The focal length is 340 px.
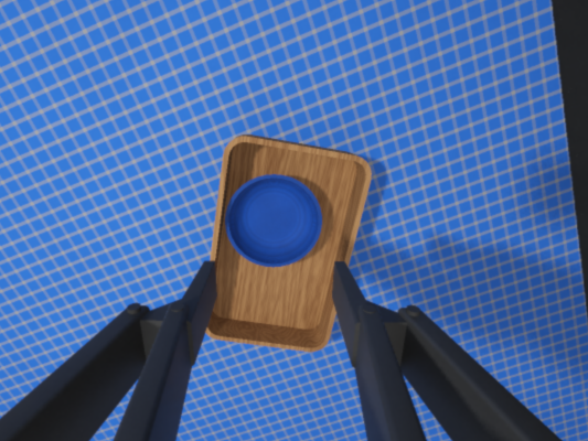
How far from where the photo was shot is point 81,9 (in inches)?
9.74

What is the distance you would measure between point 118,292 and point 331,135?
24.5cm

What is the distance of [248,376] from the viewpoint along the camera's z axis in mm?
354

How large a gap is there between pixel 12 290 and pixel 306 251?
0.280 meters

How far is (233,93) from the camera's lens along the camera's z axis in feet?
0.895

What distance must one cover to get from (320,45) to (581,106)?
54.7cm

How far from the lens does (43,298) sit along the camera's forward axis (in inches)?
12.24

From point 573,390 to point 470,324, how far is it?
6.11 inches

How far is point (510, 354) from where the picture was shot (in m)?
0.369

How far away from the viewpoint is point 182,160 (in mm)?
285

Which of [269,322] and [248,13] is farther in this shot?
[269,322]

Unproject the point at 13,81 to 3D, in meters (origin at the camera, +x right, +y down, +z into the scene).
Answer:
(-0.220, -0.109, 0.257)

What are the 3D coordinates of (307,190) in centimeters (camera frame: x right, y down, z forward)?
(1.0, -2.4, 27.7)

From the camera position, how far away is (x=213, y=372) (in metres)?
0.349

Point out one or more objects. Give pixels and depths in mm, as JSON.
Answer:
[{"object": "tray", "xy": [303, 284], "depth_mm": 324}, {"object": "bowl", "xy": [273, 221], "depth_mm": 299}]

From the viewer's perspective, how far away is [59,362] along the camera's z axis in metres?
0.332

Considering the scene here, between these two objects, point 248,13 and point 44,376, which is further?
point 44,376
